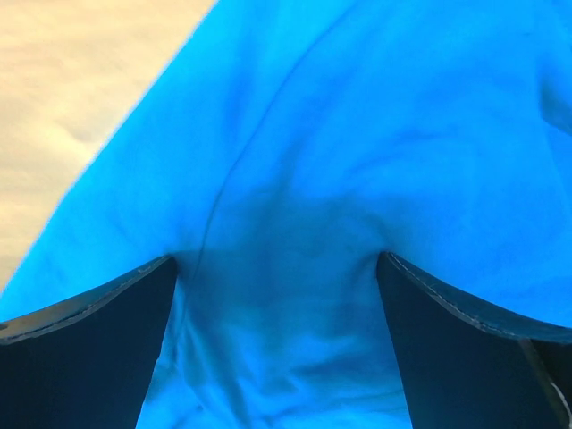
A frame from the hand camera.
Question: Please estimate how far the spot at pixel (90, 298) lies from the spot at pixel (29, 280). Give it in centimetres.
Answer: 9.4

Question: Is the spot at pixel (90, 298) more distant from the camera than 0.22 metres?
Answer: nope

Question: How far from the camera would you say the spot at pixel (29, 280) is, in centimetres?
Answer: 16.3

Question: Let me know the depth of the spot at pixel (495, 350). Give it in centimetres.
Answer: 6.5

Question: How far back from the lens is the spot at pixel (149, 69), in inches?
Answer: 5.8

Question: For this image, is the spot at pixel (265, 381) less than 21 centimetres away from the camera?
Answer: yep

